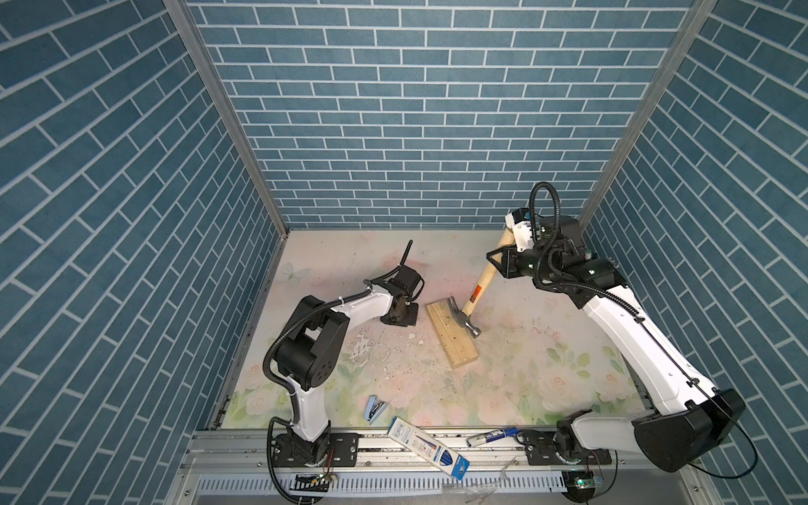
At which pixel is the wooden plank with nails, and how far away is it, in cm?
(457, 341), 89.8 cm
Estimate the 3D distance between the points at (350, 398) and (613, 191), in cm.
107.9
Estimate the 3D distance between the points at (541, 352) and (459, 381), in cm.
26.5
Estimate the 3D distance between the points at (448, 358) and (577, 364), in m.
0.376
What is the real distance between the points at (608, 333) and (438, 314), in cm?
52.7
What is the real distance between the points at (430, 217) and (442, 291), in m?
0.323
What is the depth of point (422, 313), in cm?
100.2
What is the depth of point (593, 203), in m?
1.154
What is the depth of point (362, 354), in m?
0.912
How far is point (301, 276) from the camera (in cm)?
110.2
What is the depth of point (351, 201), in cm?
117.1
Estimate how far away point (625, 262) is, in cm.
99.5
